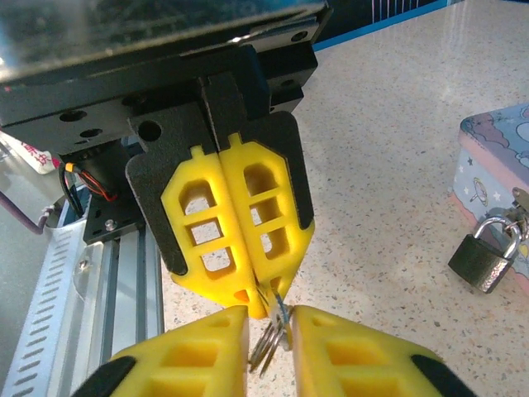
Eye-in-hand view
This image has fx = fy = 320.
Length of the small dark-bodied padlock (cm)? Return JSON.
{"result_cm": 5}
